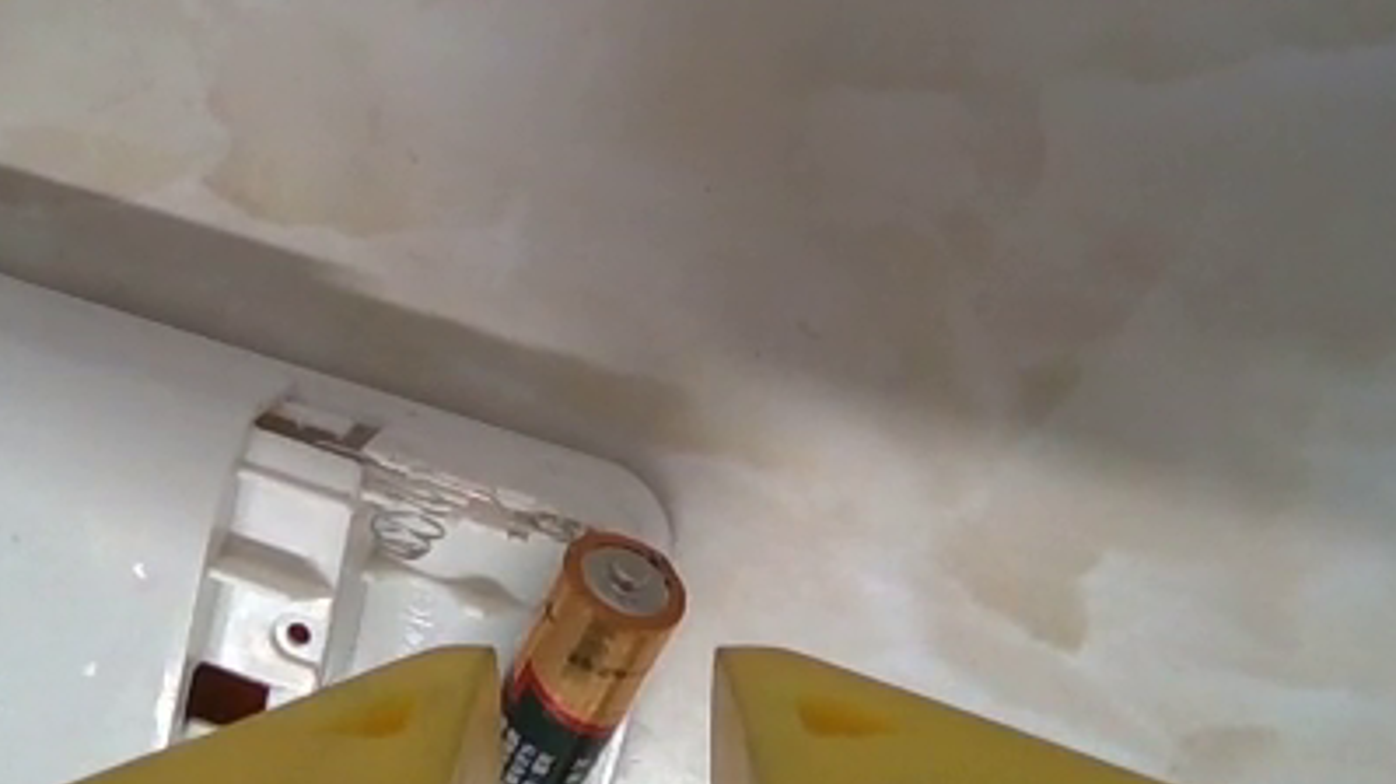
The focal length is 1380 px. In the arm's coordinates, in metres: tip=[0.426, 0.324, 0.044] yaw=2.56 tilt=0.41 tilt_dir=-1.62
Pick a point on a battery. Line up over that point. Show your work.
Battery: pixel (610, 614)
Where the gripper would land: (642, 636)
Error right in the image ≈ -0.002 m
Error up in the image ≈ 0.002 m
Image right, in the arm's axes = (cos(yaw), sin(yaw)) = (cos(2.56), sin(2.56)) = (-0.836, 0.549)
Image up, in the arm's axes = (-sin(yaw), cos(yaw)) = (-0.549, -0.836)
Move = error right × image right + error up × image up = -0.002 × (-0.836, 0.549) + 0.002 × (-0.549, -0.836) = (0.001, -0.003) m
Target = tip + move = (0.426, 0.324) + (0.001, -0.003) = (0.427, 0.321) m
Length of the move = √(0.001² + (-0.003)²) = 0.003 m
Lined up before the move (within 0.02 m)? 0.003 < 0.02, so yes
